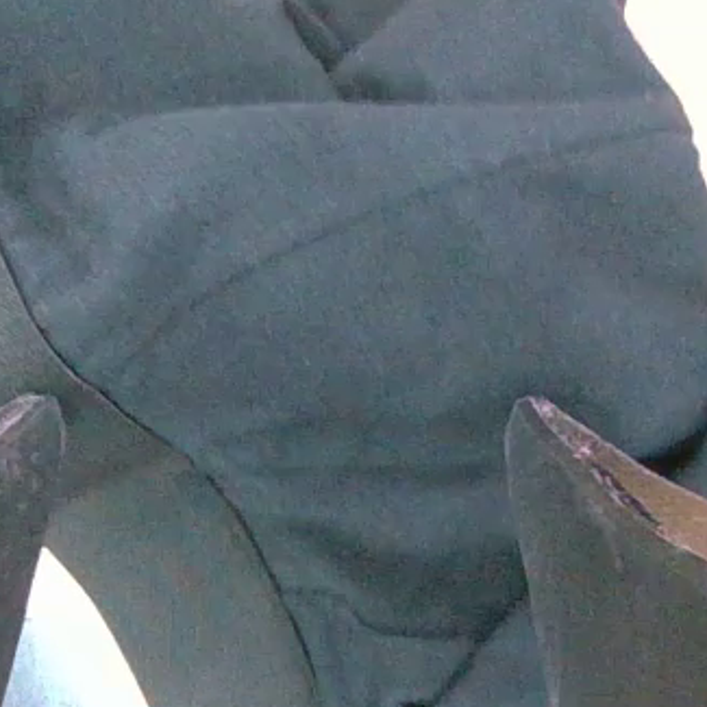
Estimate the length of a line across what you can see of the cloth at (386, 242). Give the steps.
True size ~ 10.3 cm
Opposite edges: (136, 419), (647, 59)
Apparent size = sqrt((647 - 136)**2 + (419 - 59)**2) = 625 px
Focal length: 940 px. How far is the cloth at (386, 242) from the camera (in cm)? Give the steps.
Distance from the camera = focal length * true size / apparent size = 940 * 10.3 / 625 = 15.5 cm
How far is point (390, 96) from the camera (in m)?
0.16
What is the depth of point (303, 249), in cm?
14.4
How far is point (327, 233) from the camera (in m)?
0.14
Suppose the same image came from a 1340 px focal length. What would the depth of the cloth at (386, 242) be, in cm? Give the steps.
Distance from the camera = focal length * true size / apparent size = 1340 * 10.3 / 625 = 22.1 cm
